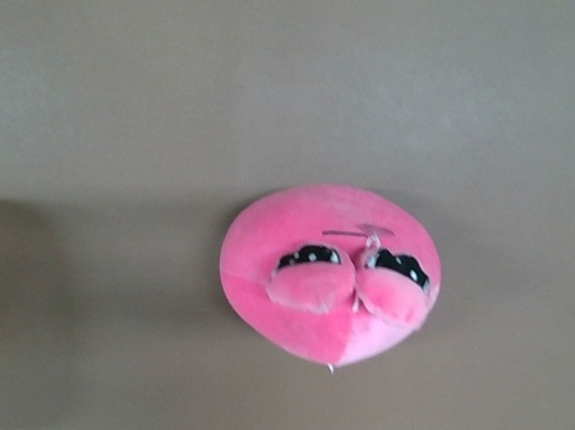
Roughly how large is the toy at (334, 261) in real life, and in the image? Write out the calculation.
Real size: about 15.1 cm
Edges: (282, 348), (375, 194)
Size in the image = sqrt((375 - 282)^2 + (348 - 194)^2) = 180 px
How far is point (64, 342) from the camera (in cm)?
52.6
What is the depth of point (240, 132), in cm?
47.5
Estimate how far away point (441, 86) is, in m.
0.464
